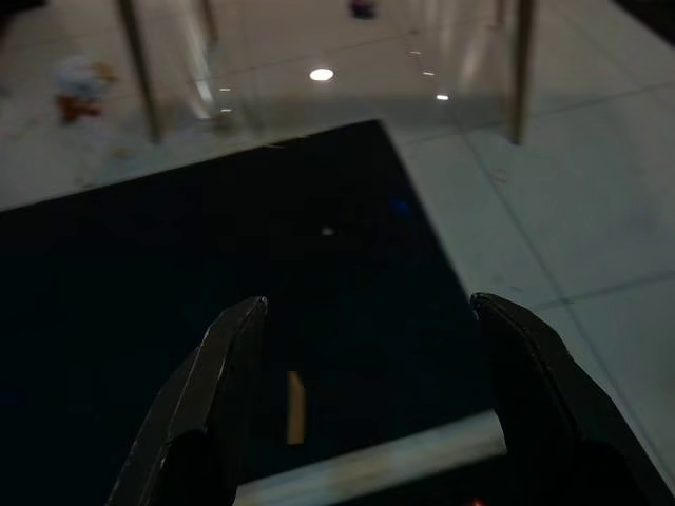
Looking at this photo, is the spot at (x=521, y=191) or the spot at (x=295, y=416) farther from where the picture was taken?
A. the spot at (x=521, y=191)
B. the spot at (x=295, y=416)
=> A.
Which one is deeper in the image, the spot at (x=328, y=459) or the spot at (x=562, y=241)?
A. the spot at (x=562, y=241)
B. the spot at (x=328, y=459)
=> A.
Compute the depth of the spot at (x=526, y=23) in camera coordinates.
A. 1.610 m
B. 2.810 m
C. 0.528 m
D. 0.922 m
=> D.
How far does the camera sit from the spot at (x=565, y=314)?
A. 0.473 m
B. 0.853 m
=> B.
